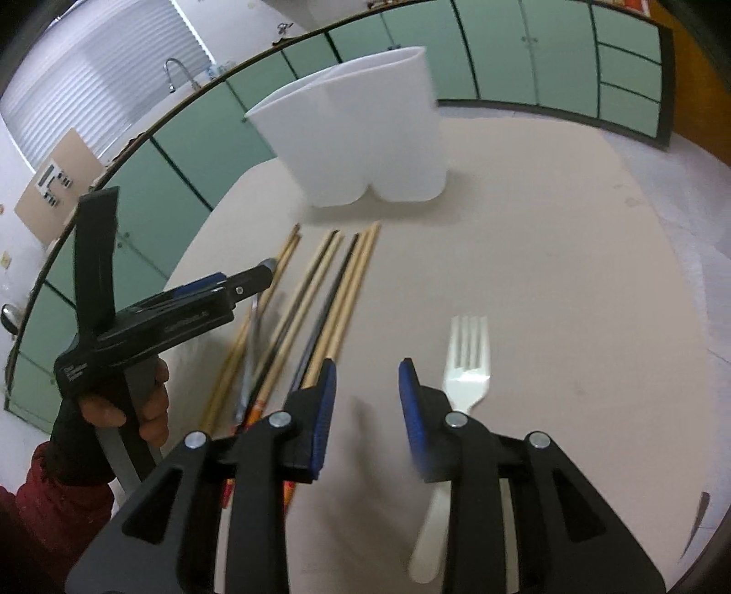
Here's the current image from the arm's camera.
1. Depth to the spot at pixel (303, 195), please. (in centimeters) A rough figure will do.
The spot at pixel (303, 195) sits about 31cm away.
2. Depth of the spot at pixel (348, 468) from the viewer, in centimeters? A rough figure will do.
Looks like 14cm.
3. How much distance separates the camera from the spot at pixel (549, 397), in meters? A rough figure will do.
0.12m.
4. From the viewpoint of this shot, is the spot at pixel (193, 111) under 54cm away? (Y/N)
N
